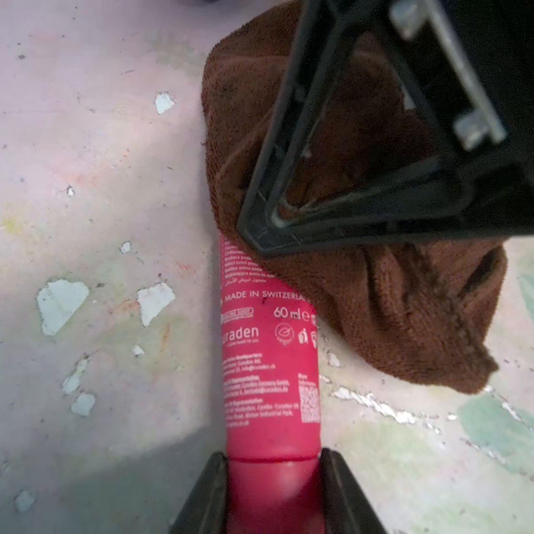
the bunched brown cloth seen at 412,305 horizontal side vs hand = right
tool-frame move to the red toothpaste tube seen at 271,360 = left 1 mm, up 28 mm, forward 9 mm
approach-axis distance from the jaw tips to the bunched brown cloth seen at 412,305 = 8 mm
gripper-frame up/down to the bunched brown cloth seen at 412,305 = up 46 mm
